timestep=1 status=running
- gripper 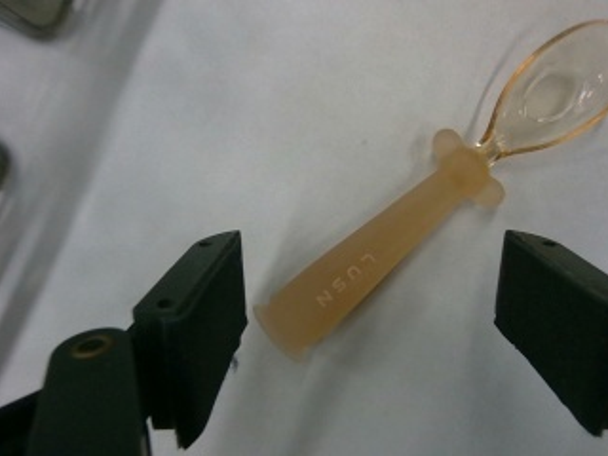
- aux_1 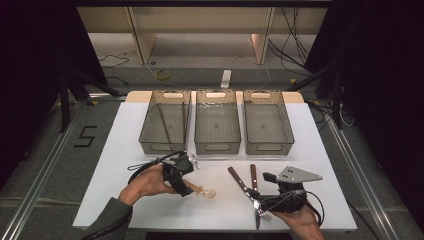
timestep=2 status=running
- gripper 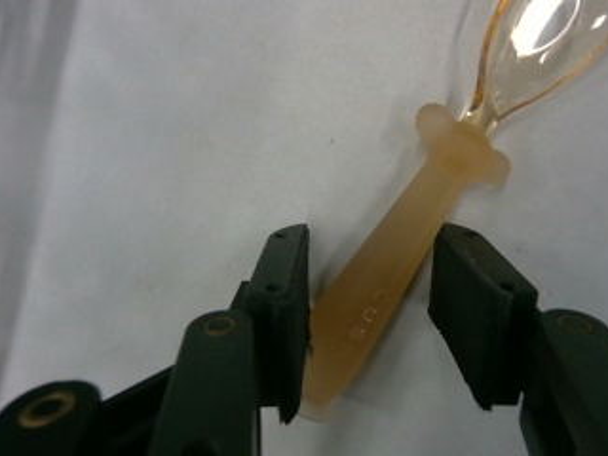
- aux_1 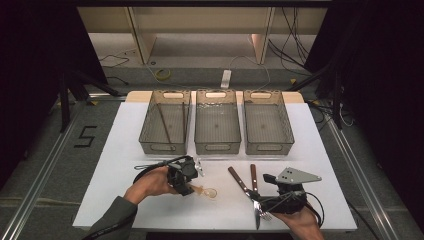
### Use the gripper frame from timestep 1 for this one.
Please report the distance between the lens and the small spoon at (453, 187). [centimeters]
~12.3 centimeters

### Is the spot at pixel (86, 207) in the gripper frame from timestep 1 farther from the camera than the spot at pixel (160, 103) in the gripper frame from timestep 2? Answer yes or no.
Yes

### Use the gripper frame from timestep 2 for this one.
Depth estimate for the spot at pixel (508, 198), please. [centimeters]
~10.2 centimeters

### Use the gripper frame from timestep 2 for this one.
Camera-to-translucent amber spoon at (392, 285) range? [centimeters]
~9.9 centimeters

